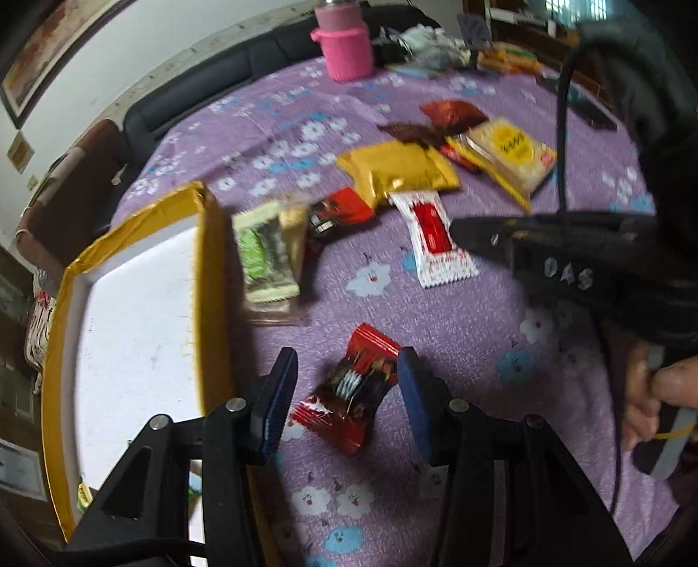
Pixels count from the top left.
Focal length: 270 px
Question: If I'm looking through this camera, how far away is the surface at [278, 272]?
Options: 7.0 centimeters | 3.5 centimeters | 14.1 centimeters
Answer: 14.1 centimeters

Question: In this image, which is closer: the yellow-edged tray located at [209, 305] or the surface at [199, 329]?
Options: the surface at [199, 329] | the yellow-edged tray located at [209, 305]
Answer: the surface at [199, 329]

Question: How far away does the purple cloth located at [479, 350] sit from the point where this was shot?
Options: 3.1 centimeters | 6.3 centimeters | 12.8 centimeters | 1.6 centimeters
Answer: 12.8 centimeters

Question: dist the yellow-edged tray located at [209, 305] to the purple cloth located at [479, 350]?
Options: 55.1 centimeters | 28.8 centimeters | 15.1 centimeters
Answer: 15.1 centimeters

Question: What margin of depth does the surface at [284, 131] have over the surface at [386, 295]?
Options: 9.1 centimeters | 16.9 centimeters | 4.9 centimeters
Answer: 9.1 centimeters

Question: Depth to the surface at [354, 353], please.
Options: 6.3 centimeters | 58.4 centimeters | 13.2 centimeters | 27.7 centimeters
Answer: 13.2 centimeters

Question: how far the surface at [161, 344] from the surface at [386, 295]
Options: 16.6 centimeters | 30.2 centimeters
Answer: 16.6 centimeters

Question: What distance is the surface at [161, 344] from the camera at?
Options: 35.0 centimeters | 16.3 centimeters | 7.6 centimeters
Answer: 16.3 centimeters

